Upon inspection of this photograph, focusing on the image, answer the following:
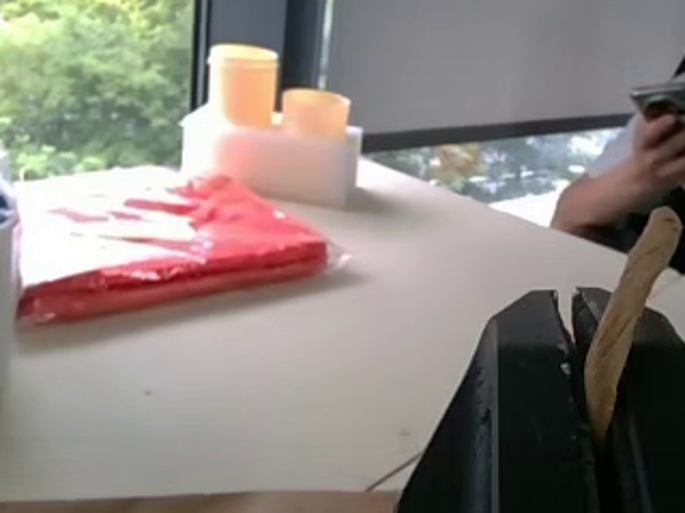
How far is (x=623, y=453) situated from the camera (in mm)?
61

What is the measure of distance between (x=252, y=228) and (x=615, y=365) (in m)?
0.575

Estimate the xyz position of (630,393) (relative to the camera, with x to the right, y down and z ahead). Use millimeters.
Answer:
(23, 11, 66)

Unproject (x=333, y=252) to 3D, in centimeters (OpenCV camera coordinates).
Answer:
(-0.5, -0.4, 69.0)

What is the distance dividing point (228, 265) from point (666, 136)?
2.009ft

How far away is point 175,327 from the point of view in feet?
1.797

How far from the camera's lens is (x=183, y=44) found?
3.907ft

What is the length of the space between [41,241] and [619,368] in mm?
537

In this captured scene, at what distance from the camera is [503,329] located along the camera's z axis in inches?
3.06

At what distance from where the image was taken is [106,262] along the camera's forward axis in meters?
0.543

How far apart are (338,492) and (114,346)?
0.205 metres

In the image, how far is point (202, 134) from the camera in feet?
2.513

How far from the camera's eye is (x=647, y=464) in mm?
59

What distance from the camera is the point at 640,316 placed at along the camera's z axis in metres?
0.074

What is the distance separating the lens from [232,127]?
75.1 centimetres

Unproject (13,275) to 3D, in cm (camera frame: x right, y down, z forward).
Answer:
(-15.3, 0.9, 42.6)
